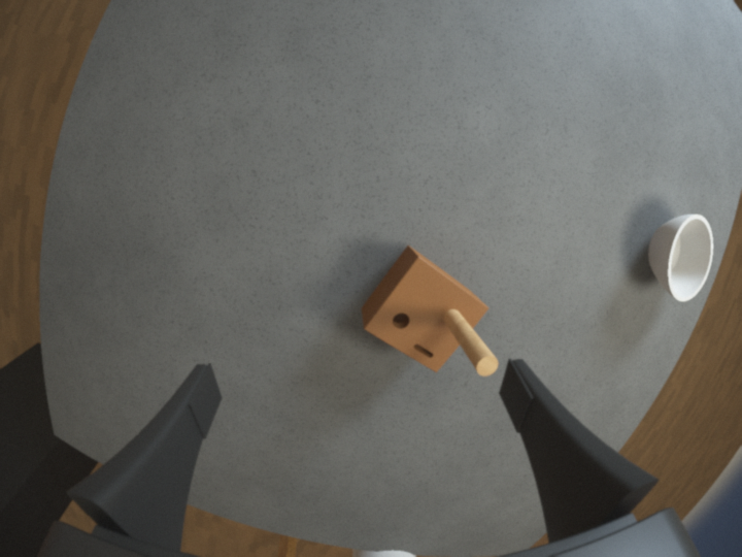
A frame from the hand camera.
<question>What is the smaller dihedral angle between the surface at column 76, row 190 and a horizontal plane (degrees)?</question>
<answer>0</answer>
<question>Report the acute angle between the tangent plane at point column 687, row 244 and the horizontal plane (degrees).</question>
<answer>63</answer>
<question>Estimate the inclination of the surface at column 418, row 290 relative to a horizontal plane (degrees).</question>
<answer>0</answer>
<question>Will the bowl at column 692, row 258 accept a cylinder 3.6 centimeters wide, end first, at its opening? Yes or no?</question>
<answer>yes</answer>
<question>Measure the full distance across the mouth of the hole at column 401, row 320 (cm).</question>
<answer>1.1</answer>
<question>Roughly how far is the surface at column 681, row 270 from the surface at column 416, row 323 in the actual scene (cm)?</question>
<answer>30.1</answer>
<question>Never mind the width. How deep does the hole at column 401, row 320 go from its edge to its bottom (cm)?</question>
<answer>1.0</answer>
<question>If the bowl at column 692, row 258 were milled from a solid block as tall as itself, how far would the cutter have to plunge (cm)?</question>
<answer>3.6</answer>
